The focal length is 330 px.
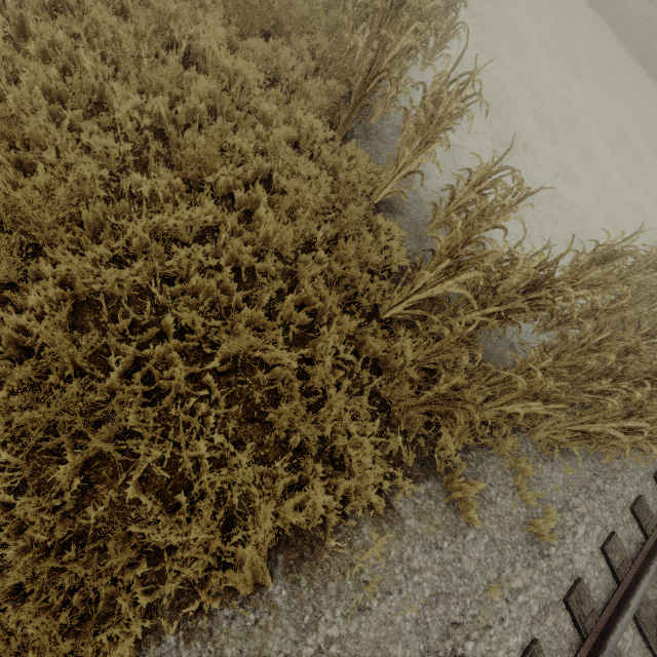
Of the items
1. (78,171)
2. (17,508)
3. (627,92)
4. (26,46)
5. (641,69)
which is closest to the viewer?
(17,508)

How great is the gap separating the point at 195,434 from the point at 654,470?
7.13 m

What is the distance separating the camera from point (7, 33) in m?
3.70

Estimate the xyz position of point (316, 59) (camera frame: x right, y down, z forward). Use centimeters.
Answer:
(-24, -549, 669)

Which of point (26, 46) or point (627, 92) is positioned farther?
point (627, 92)

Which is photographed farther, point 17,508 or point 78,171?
point 78,171

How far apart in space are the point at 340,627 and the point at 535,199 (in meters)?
10.4

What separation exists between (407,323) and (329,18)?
248 inches

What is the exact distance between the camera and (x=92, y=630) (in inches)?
97.8

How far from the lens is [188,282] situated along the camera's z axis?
3.80m

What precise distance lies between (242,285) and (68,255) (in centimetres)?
177

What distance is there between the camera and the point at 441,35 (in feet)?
25.6

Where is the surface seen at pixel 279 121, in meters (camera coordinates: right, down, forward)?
(-0.76, -3.24, 5.14)

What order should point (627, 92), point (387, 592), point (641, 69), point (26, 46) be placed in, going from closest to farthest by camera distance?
point (387, 592), point (26, 46), point (627, 92), point (641, 69)

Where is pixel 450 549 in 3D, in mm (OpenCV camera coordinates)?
(1316, 2394, 3555)

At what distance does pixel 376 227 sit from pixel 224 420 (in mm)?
3724

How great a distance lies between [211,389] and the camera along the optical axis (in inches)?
141

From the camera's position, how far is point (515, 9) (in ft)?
51.4

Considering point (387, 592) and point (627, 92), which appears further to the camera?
point (627, 92)

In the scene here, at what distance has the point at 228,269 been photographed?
12.7 ft

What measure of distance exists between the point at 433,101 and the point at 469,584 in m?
7.35

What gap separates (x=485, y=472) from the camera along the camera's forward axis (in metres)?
4.18

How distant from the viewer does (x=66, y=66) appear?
409 cm
